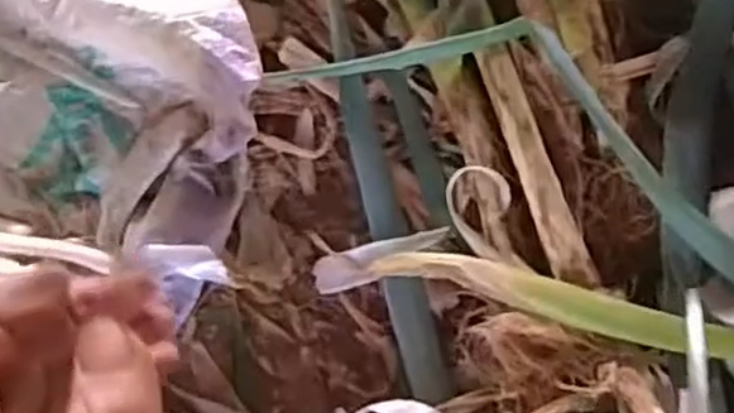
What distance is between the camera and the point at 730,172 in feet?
2.267

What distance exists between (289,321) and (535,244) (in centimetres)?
21.6

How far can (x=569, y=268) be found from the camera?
0.641 metres

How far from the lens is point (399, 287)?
69.7 cm

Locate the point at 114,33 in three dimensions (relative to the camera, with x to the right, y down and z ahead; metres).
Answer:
(-0.209, -0.143, 0.701)

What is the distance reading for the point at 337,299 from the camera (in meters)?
0.731

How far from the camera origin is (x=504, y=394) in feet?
2.173

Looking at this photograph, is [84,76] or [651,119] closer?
[651,119]

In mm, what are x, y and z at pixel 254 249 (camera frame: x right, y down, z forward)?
(-97, 37, 745)

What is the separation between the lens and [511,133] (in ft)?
2.181

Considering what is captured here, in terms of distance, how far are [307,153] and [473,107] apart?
0.154 metres

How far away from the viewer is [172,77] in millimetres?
728

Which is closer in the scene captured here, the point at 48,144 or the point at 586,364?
the point at 586,364

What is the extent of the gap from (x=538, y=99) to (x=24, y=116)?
17.50 inches

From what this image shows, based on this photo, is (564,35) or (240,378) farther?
(240,378)

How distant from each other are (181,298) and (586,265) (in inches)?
13.27

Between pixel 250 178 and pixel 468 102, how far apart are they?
0.200 m

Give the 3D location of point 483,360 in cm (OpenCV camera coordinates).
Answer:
(9.1, 12.1, 68.3)

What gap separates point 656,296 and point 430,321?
174mm

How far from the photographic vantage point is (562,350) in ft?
2.127

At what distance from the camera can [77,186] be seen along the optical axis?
2.466 ft
